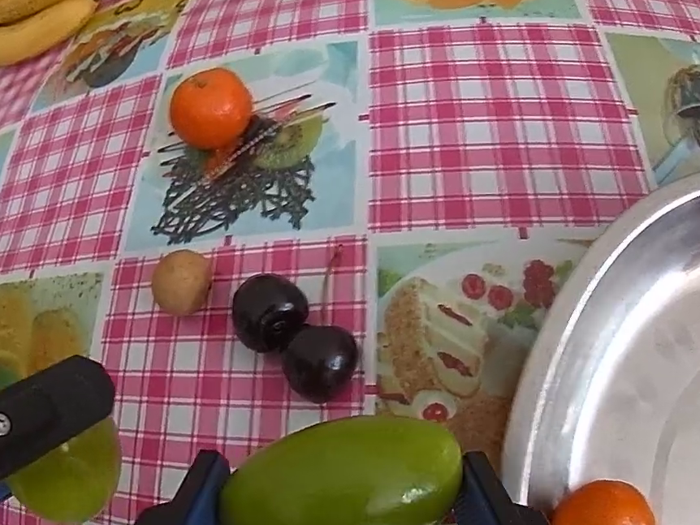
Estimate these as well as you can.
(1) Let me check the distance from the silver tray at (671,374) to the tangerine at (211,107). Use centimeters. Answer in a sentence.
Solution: A straight line from the silver tray at (671,374) to the tangerine at (211,107) would be 22.0 cm long.
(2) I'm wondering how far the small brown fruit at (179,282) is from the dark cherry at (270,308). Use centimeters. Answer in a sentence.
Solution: As the crow flies, the dark cherry at (270,308) to the small brown fruit at (179,282) is 4.1 cm.
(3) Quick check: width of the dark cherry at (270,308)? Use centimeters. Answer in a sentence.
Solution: The physical width of the dark cherry at (270,308) comes out to 2.8 cm.
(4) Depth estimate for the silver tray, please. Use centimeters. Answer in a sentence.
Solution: Judging by eye, the silver tray is 15.3 cm from the camera.
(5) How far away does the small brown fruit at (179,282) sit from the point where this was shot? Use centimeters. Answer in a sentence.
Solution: The camera sees the small brown fruit at (179,282) at a depth of 18.7 cm.
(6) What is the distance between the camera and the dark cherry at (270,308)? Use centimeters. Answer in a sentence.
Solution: Seen from the camera, the dark cherry at (270,308) lies at a depth of 17.5 cm.
